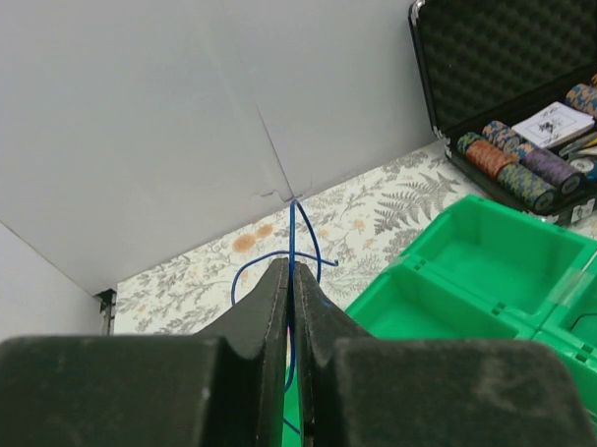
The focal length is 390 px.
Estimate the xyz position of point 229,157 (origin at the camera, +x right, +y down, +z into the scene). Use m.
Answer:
(-0.108, -0.104, 0.606)

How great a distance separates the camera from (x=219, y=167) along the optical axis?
2.003 ft

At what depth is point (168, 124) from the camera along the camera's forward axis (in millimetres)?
547

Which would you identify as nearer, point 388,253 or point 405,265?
point 405,265

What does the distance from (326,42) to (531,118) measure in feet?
1.127

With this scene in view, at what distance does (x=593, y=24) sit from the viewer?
1.960 ft

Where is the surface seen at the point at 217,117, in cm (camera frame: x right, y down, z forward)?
(-11.8, -15.6, 56.3)

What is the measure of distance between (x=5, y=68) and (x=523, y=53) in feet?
2.355

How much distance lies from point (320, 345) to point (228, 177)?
57.7 centimetres

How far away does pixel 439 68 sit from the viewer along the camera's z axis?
574 mm

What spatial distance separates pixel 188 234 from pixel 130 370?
659 millimetres

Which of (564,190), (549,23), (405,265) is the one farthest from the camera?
(549,23)

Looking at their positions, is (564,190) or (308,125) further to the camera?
(308,125)

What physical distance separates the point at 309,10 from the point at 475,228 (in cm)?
36.0

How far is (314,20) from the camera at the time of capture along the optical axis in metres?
0.522

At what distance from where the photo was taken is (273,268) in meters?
0.130

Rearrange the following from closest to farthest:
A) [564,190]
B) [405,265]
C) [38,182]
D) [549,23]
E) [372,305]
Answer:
1. [405,265]
2. [372,305]
3. [564,190]
4. [38,182]
5. [549,23]

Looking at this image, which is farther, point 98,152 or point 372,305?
point 98,152

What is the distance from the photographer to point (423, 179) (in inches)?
24.63

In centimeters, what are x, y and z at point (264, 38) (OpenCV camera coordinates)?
(-4.7, -25.0, 51.9)

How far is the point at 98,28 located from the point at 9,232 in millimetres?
326

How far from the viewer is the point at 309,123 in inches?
24.07

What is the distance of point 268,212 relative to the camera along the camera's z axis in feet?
2.256
